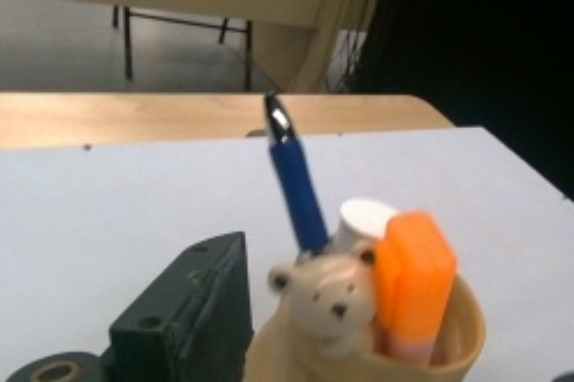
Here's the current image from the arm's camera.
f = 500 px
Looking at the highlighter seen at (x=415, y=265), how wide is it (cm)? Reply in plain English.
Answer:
About 2.2 cm.
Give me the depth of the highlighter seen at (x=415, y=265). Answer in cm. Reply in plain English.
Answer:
Close to 14.4 cm.
